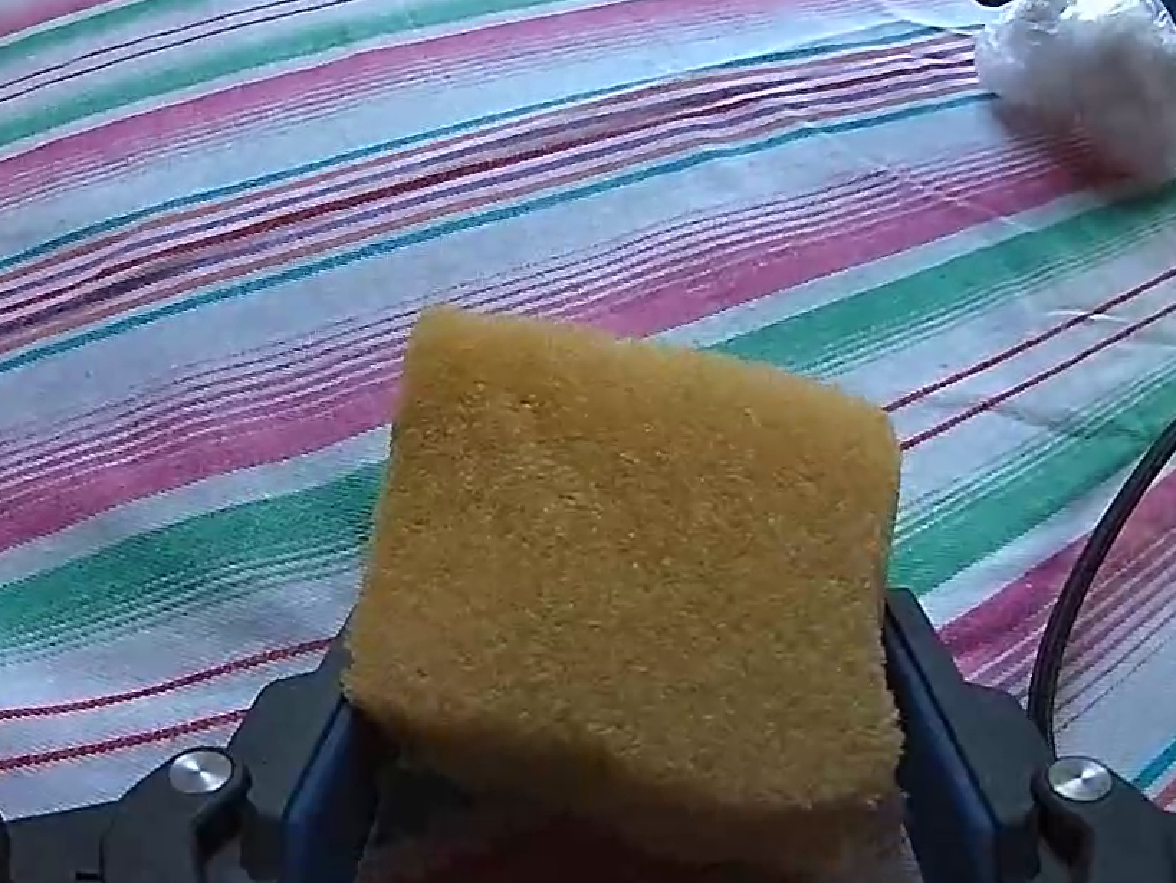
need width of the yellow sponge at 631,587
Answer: 5.7 centimetres
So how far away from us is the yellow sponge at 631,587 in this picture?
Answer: 9.1 centimetres
